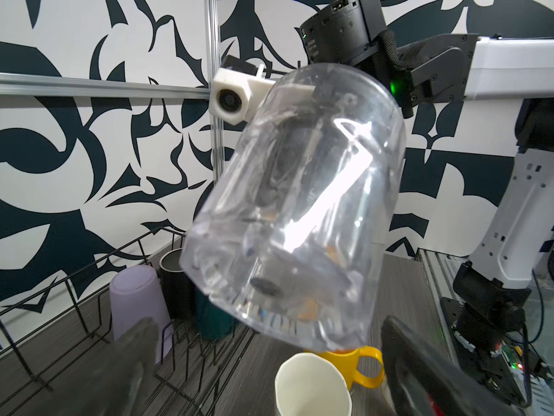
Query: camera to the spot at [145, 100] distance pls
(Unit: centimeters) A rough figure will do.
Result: I'd say 61 cm.
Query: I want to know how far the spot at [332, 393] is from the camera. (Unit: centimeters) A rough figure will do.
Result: I'd say 29 cm.
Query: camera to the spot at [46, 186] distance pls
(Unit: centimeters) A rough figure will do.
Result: It's roughly 43 cm from the lens.
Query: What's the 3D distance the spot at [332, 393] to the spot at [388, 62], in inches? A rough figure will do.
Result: The distance is about 14 in.
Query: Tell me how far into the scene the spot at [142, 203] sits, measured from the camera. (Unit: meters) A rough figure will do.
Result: Approximately 0.65 m.
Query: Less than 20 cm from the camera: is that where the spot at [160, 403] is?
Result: no
